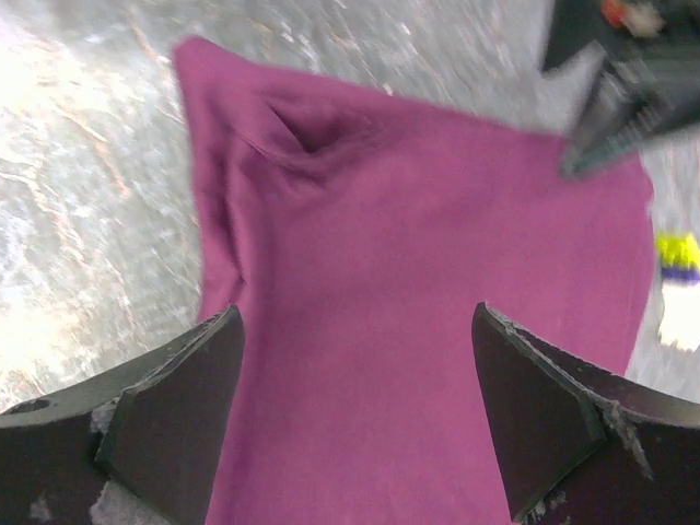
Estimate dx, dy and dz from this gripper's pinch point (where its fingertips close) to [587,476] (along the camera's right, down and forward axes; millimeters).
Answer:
(35, 17, -76)

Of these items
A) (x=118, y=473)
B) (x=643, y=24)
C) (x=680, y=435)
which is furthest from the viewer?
(x=643, y=24)

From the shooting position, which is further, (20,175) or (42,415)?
(20,175)

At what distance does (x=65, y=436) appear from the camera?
0.061 m

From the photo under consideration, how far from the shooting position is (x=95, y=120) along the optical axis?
10.17 inches

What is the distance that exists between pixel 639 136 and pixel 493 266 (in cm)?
14.3

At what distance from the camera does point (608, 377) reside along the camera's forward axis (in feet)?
0.291

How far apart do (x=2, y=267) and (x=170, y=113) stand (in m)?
0.120

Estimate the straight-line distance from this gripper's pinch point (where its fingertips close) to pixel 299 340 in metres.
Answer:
0.142

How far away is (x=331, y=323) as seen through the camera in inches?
11.49

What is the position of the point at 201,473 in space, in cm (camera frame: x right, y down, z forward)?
(-3.5, 4.9, 11.1)

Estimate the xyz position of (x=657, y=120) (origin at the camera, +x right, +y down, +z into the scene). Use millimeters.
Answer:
(132, -61, 197)

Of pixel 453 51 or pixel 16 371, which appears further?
pixel 453 51

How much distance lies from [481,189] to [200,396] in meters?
0.267

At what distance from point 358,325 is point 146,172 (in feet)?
0.504

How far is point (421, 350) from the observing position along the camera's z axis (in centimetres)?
31.0

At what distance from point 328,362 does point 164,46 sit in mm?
205

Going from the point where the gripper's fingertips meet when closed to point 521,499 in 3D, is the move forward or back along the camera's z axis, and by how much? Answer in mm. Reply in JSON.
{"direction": "back", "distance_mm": 45}

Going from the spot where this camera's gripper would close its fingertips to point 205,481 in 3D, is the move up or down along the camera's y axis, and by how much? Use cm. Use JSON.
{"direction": "down", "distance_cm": 3.5}

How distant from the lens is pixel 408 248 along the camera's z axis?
311 mm

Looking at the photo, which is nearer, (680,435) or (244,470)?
(680,435)

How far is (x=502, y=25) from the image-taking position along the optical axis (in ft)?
1.150

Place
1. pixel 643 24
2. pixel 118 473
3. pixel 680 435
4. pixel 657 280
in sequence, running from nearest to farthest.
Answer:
pixel 680 435 → pixel 118 473 → pixel 643 24 → pixel 657 280

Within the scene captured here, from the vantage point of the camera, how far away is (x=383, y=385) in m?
0.300

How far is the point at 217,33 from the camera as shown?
0.277 metres

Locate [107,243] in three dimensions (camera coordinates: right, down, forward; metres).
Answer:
(-0.136, -0.011, 0.268)

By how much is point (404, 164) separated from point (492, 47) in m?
0.127
